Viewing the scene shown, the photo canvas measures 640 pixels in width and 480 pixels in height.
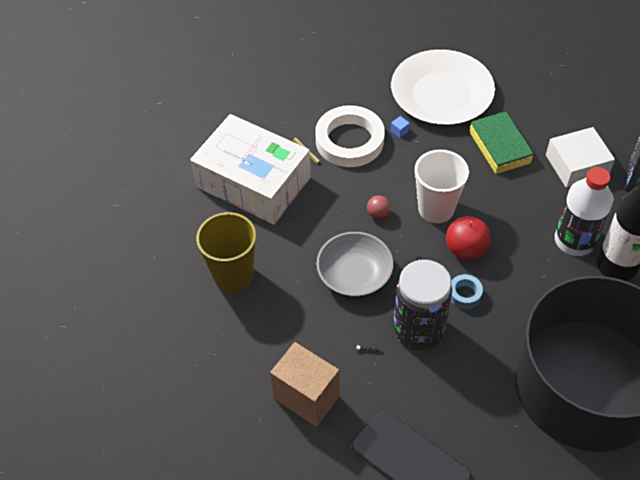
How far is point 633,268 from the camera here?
1.288 metres

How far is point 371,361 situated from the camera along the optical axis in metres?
1.249

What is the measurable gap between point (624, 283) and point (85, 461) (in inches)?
29.22

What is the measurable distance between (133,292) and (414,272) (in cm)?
42.4

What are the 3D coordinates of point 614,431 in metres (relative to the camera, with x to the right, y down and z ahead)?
(0.362, 0.236, 1.108)

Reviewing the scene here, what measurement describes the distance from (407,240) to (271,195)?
21.7 cm

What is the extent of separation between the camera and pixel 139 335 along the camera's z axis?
1.281 meters

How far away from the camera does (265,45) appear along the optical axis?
1615mm

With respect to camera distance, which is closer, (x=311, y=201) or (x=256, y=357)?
(x=256, y=357)

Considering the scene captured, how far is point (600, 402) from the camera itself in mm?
1202

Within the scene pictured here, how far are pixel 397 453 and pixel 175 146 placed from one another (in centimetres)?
63.3

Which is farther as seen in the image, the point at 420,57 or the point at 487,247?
the point at 420,57

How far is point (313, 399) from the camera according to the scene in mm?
1132

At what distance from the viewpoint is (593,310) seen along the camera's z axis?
4.087 feet

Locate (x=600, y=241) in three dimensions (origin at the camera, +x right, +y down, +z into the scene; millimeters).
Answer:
(422, 2, 1356)

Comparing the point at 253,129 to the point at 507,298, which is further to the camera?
the point at 253,129

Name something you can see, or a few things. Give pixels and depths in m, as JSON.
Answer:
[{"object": "cup", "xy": [441, 177], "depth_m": 1.379}, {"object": "sponge", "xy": [501, 142], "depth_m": 1.439}]

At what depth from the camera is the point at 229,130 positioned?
140.9cm
